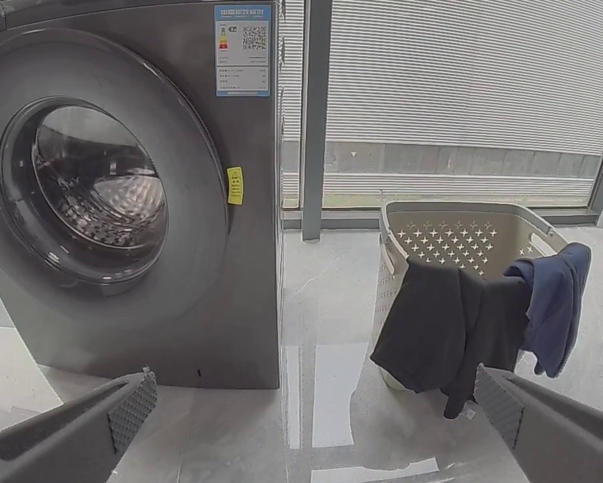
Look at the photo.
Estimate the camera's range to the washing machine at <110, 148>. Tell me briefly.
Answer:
470 millimeters.
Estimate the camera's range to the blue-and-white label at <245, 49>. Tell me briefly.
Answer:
364 millimeters.
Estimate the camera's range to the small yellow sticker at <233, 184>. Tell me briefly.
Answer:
458 millimeters.
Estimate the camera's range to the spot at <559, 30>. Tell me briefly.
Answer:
1010 millimeters.
